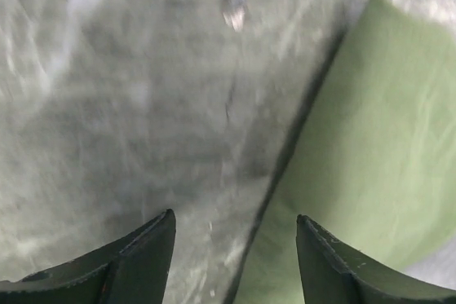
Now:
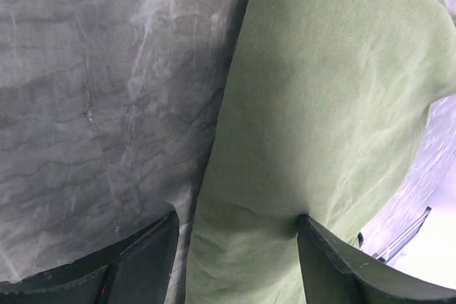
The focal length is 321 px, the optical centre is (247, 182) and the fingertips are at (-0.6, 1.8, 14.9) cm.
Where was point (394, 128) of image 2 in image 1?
[443, 179]
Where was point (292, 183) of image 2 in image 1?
[348, 199]
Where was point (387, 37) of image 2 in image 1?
[439, 89]
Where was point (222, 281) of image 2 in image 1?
[273, 278]
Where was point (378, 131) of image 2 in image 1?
[428, 176]
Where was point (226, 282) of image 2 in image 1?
[276, 280]
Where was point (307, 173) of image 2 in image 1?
[360, 191]
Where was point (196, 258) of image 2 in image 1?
[256, 255]
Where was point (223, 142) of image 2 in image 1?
[300, 153]
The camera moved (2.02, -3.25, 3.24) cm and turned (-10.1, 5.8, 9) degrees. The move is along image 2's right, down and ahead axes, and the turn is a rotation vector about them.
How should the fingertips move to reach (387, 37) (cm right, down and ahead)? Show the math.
In image 1: (439, 89)
Lens distortion: small
Corrected for the turn = (439, 89) rotated by (10.1, -5.8, -9) degrees = (389, 3)
Disparity in y = 3 - 37 = -34 px
Pixels from centre = 3 - 182 = -179 px
Depth = (focal length · move down - pixels from centre · move ahead) / disparity = (321 · (-3.25) - (-179) · 3.24) / (-34) = (-1043.25 - (-579.96)) / (-34) = -463.29 / (-34) = 13.6 cm
Right of the camera ≈ 6.0 cm
Down from the camera ≈ -6.2 cm
From the fingertips = (right, down, depth) - fingertips = (6.0, -6.2, 13.6) - (-0.6, 1.8, 14.9) = (6.6, -8.0, -1.3) cm
Between the fingers? no
